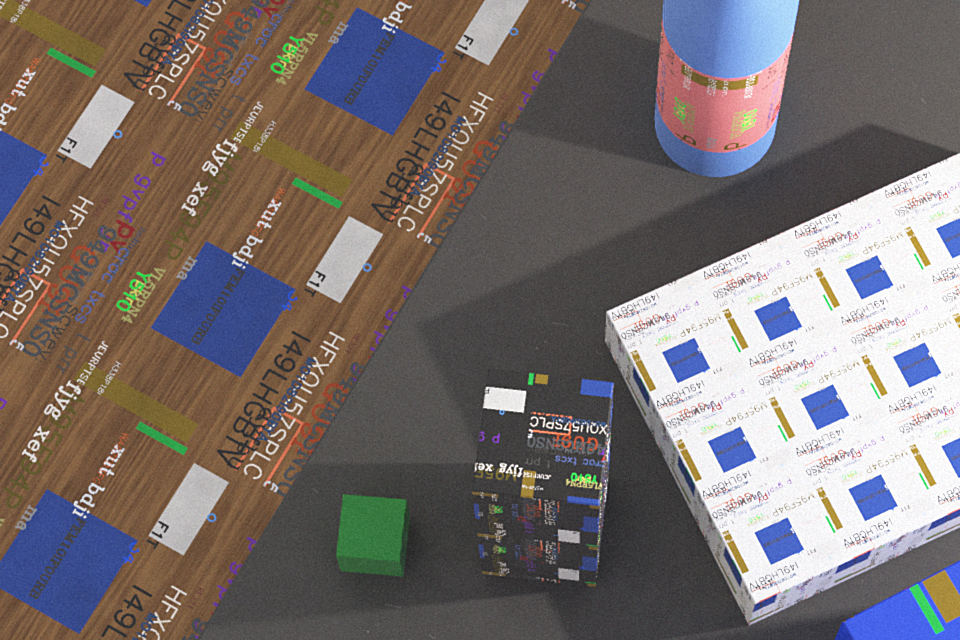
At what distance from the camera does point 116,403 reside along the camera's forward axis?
2360 mm

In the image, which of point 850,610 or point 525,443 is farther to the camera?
point 850,610

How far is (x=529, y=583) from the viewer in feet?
5.311

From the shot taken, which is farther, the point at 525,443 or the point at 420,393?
the point at 420,393

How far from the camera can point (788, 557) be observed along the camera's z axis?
156.1cm

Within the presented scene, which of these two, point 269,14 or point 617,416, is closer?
point 617,416

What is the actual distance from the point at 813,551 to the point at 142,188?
102.4 centimetres

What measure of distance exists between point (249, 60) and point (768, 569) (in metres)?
1.047

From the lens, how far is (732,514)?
5.153 ft

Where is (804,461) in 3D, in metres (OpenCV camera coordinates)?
(0.188, 0.082, 1.580)

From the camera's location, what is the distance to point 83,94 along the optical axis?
2456mm

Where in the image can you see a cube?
[373, 535]

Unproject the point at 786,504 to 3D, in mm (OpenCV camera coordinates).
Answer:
(177, 106, 1571)

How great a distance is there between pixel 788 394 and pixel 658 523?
0.371ft

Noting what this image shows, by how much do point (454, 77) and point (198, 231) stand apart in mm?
269

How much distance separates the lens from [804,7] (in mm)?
1736

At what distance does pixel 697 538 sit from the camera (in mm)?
1625

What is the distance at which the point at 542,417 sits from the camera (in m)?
1.459
